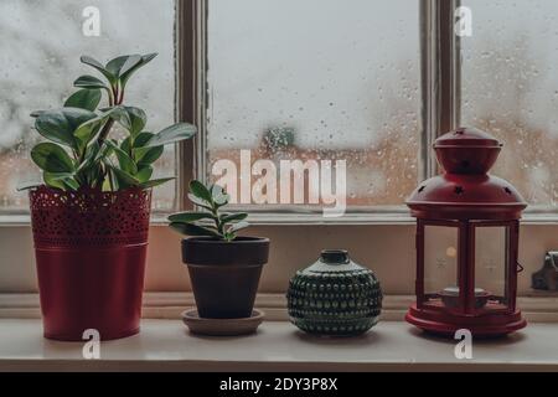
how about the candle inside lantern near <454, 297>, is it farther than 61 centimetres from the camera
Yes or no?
Yes.
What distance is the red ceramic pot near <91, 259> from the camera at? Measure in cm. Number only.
109.0
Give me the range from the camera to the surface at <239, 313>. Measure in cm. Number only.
113.6
